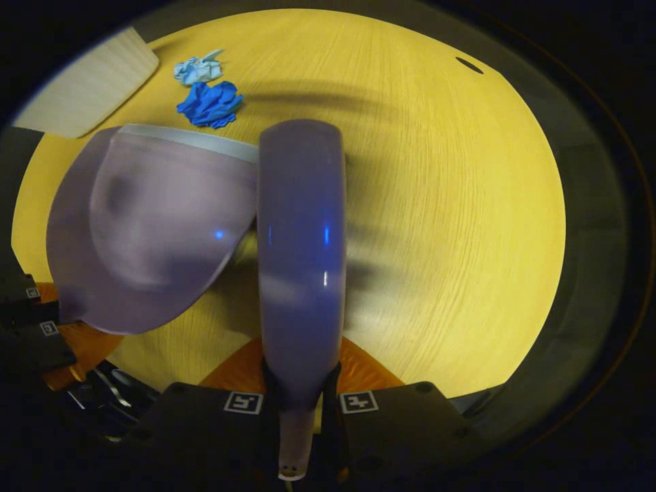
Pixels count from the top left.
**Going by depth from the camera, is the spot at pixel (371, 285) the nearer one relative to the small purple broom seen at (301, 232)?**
no

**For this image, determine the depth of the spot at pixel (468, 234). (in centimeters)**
13.4 cm

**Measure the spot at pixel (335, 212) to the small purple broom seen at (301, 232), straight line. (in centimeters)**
1.6 cm

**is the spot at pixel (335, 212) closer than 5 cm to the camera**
no

